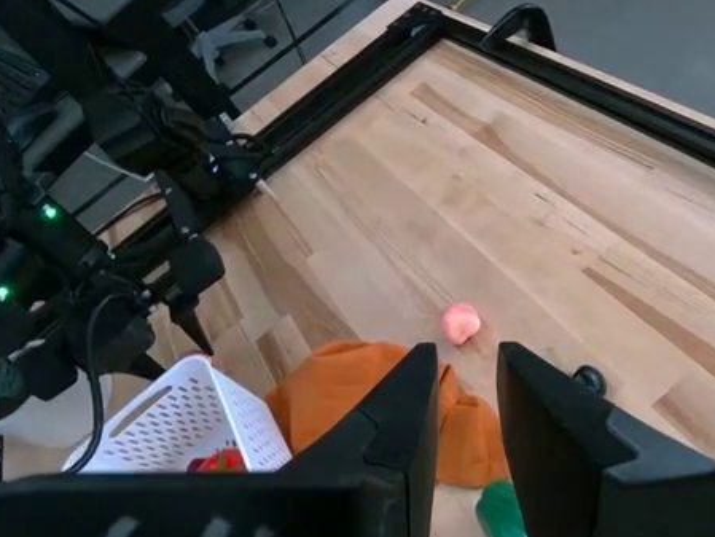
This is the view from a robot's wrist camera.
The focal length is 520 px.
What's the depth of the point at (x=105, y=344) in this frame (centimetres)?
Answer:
41.0cm.
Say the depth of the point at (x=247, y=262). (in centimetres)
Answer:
62.1cm.
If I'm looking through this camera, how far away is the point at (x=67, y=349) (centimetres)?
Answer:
46.3cm.
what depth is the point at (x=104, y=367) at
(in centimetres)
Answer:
42.8cm.
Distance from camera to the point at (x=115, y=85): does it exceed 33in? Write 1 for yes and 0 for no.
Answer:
0
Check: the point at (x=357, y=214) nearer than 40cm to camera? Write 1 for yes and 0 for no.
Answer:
0
